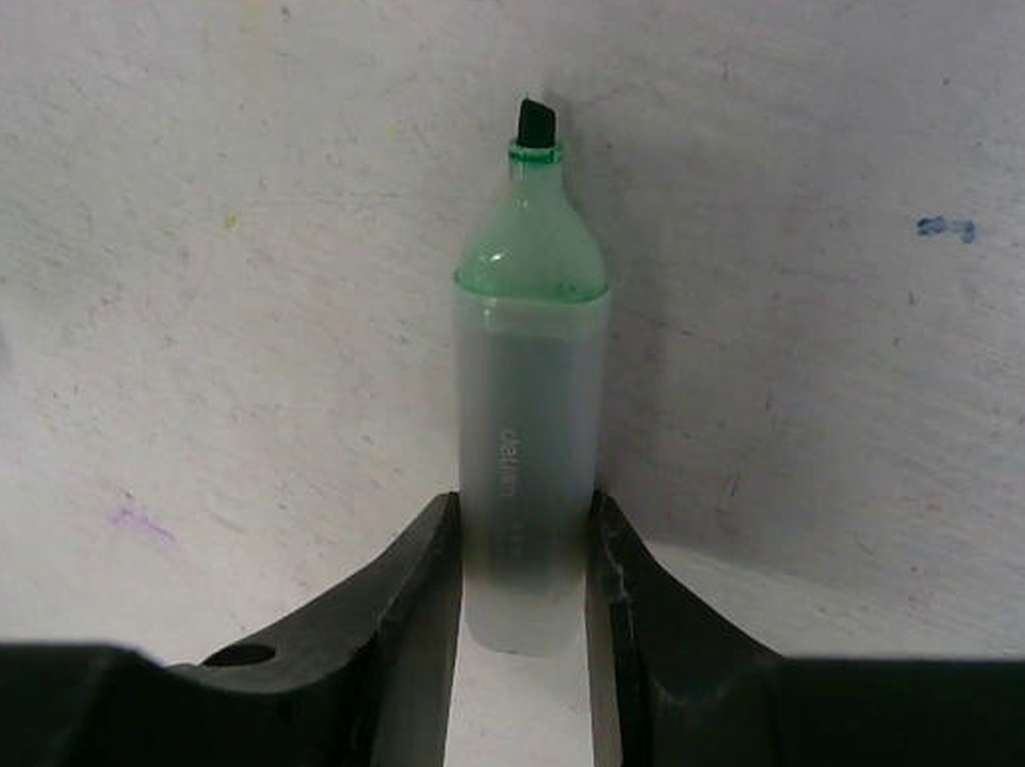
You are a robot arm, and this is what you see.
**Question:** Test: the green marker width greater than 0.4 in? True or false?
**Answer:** true

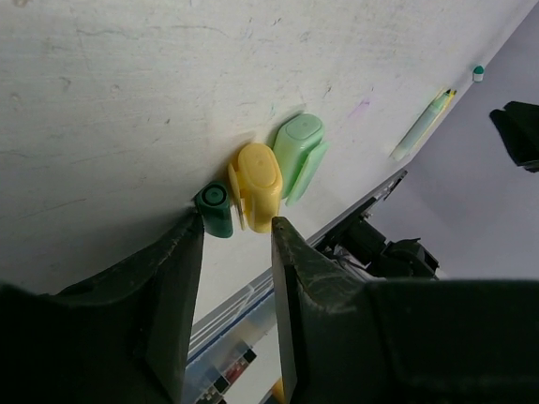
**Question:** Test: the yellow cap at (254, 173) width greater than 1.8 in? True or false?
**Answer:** false

